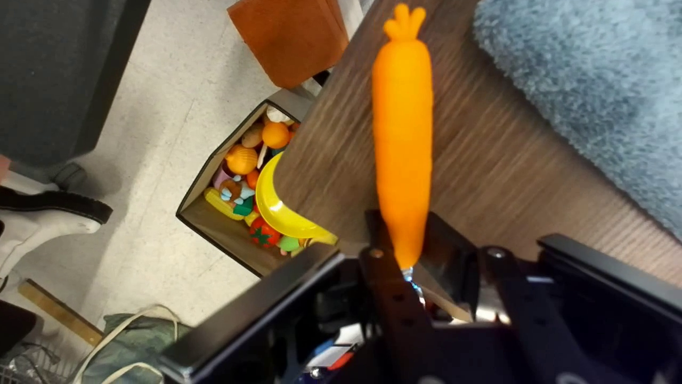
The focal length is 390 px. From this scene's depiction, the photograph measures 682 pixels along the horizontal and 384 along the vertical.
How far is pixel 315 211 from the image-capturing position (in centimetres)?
18.7

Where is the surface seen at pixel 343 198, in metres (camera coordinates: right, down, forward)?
(0.001, 0.003, 0.184)

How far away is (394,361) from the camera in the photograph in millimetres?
78

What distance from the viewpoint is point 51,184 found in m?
0.911

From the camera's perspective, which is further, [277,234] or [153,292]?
[153,292]

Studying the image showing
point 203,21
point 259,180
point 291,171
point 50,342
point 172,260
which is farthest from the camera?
point 50,342

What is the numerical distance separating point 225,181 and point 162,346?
568 mm

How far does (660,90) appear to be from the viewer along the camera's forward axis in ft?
0.410

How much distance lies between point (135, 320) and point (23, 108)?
1.080 meters

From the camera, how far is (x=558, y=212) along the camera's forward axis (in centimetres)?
17.8

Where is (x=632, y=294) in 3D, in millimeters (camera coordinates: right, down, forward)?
(74, 26, 99)

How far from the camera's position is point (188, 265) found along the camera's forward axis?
1020 millimetres

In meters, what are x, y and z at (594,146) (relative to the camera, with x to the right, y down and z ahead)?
(0.096, -0.017, 0.147)

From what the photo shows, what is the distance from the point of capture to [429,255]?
14.4 centimetres

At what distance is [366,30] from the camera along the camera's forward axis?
0.156 metres

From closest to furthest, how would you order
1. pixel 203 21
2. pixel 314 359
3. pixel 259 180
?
pixel 314 359, pixel 259 180, pixel 203 21

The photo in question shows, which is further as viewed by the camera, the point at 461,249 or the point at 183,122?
the point at 183,122

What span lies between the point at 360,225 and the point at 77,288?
3.881ft

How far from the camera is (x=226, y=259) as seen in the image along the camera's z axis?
1006 mm

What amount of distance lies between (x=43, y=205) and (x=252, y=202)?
455 mm

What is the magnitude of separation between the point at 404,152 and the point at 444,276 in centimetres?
4.8

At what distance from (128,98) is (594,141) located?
3.159ft

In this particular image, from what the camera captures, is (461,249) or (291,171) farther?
(291,171)
